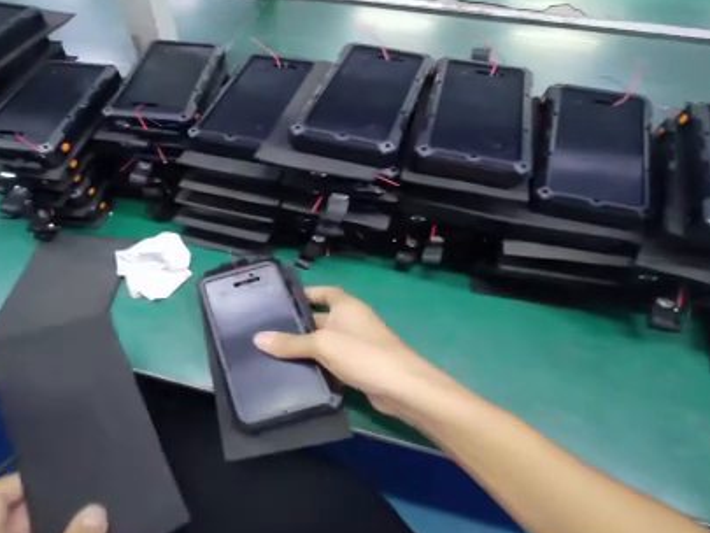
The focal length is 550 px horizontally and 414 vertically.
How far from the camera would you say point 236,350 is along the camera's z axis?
47.4cm

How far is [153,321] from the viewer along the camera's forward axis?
51.9cm

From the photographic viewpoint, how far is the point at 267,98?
1.545 feet

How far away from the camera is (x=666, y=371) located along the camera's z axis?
0.57 meters

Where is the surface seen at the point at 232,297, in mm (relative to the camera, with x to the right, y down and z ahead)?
(-107, 36, 493)

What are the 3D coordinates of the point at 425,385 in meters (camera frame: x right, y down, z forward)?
(0.041, 0.096, 0.404)

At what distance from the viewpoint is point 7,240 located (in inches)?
21.40

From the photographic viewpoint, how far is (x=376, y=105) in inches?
16.73

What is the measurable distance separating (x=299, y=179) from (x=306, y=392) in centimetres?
21.4

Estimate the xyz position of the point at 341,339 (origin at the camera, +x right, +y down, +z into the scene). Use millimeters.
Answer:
(-13, 65, 424)

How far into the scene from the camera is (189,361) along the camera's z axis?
0.51 meters

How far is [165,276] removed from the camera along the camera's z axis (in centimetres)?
53.3

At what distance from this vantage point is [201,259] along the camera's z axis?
552 millimetres
